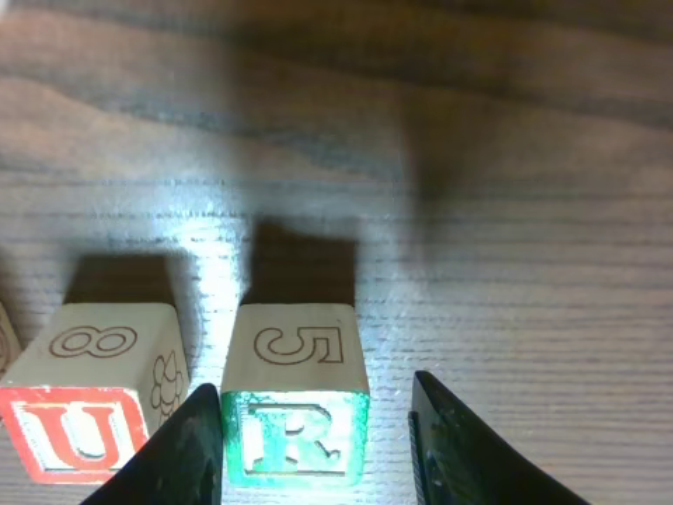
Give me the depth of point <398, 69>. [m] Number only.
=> 0.091
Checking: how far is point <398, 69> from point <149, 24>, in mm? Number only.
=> 49
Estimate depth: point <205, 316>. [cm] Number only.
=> 11.6
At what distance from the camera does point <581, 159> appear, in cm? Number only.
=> 10.1
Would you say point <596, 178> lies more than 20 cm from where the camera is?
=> no
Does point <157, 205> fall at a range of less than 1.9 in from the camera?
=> no
